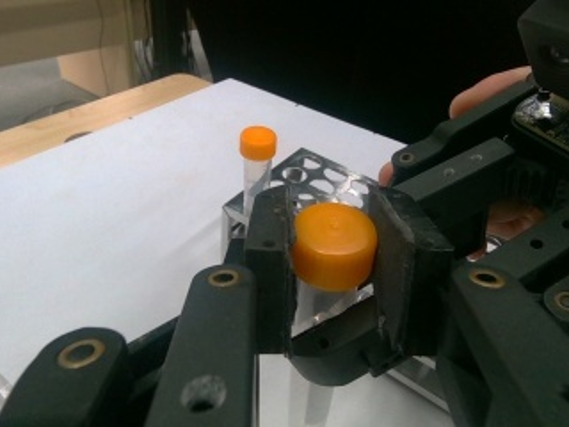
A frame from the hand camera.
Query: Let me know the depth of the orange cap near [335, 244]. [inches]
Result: 3.8 inches
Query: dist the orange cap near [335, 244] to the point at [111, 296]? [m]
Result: 0.230 metres
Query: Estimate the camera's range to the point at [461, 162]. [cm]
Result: 12.9 centimetres
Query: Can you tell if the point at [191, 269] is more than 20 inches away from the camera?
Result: no
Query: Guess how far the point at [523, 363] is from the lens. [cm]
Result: 5.1 centimetres
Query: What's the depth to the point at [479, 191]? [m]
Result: 0.130 metres
